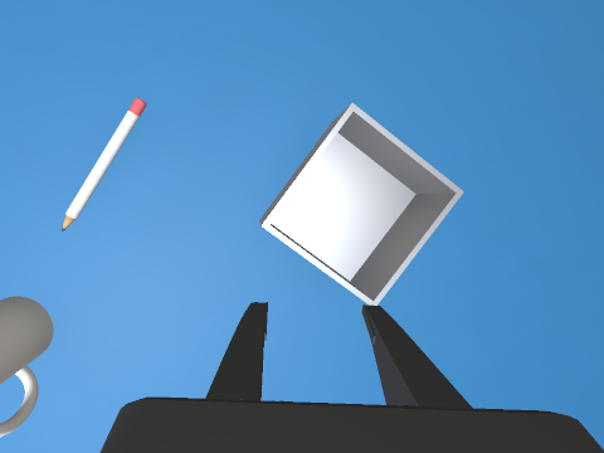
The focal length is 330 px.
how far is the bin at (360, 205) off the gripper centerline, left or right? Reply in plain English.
2.4 inches right to line up with the bin at (360, 205).
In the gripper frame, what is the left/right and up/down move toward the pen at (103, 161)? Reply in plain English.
7.0 inches left and 1.1 inches up, roughly.
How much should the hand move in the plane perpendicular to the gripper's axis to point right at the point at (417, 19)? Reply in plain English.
Move 4.3 inches right and 5.8 inches up to align with the point at (417, 19).
